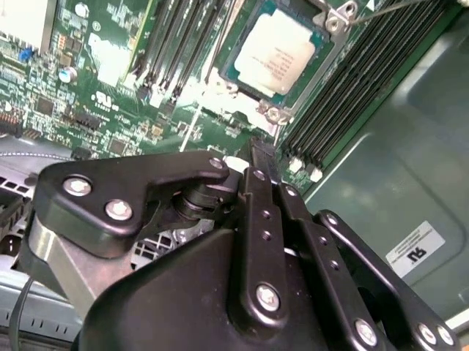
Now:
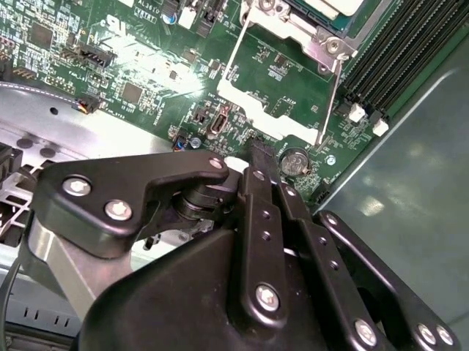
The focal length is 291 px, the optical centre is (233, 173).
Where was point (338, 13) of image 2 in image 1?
[275, 93]
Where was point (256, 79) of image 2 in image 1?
[215, 137]
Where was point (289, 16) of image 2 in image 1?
[237, 93]
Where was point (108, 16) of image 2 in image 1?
[97, 92]
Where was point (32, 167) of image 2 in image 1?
hidden
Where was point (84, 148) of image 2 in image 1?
hidden
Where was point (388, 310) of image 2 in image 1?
on the gripper
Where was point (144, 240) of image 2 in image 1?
hidden
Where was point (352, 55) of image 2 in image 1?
[290, 121]
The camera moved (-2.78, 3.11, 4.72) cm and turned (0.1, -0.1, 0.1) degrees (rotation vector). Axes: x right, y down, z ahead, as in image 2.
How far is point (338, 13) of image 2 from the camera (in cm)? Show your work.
Match in image 1: (275, 93)
Lens distortion: small
Corrected for the turn = (275, 93) rotated by (-0.1, 0.1, -0.1) degrees = (275, 93)
Shift in y = 93 - 13 = 80 px
Pixels from centre = 93 - 173 = -80 px
Depth = (focal length × move down - pixels from centre × move ahead) / shift = (291 × 3.11 - (-80) × 4.72) / 80 = (905.01 - (-377.6)) / 80 = 1282.61 / 80 = 16.0 cm
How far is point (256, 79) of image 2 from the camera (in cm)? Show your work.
Match in image 1: (215, 137)
Lens distortion: small
Corrected for the turn = (215, 137) rotated by (-0.1, 0.1, -0.1) degrees = (215, 138)
Shift in y = 138 - 79 = 59 px
Pixels from centre = 138 - 173 = -35 px
Depth = (focal length × move down - pixels from centre × move ahead) / shift = (291 × 3.11 - (-35) × 4.72) / 59 = (905.01 - (-165.2)) / 59 = 1070.21 / 59 = 18.1 cm
